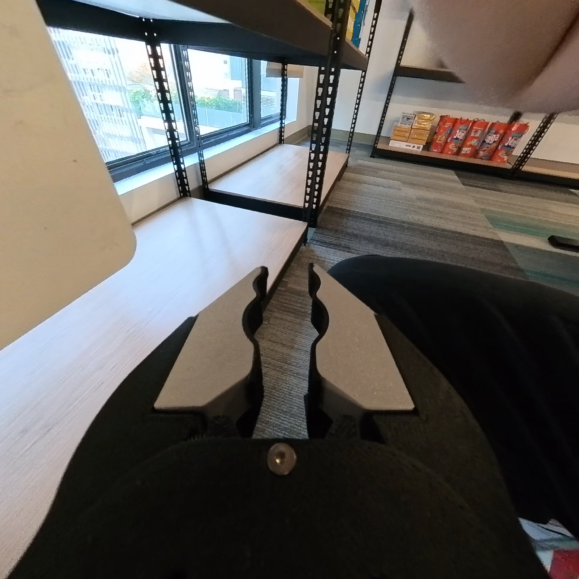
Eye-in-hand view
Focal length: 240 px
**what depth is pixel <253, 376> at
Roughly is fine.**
About 7 centimetres

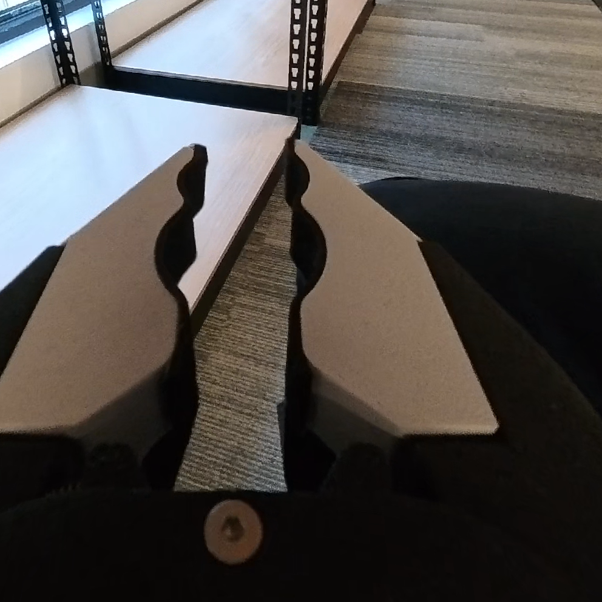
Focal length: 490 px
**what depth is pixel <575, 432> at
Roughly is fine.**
About 7 centimetres

